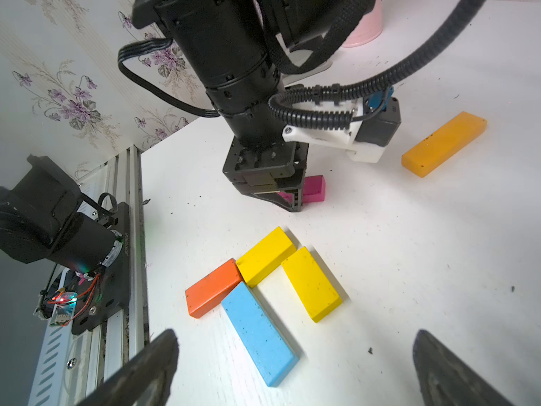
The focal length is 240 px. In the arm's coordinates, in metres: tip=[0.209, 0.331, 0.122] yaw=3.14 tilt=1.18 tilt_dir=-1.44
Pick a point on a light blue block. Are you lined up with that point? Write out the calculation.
Light blue block: at (257, 334)
Where the gripper would land if lowered vertically: (337, 379)
Error right in the image ≈ -0.062 m
Error up in the image ≈ 0.031 m
Image right, in the arm's axes = (cos(yaw), sin(yaw)) = (cos(3.14), sin(3.14)) = (-1.000, 0.002)
Image up, in the arm's axes = (-sin(yaw), cos(yaw)) = (-0.002, -1.000)
Move = error right · image right + error up · image up = -0.062 · (-1.000, 0.002) + 0.031 · (-0.002, -1.000) = (0.062, -0.031) m
New position = tip + move = (0.209, 0.331) + (0.062, -0.031) = (0.271, 0.300) m
Distance to move = √(0.062² + (-0.031)²) = 0.069 m
Lined up (within 0.02 m)? 0.069 ≥ 0.02, so no
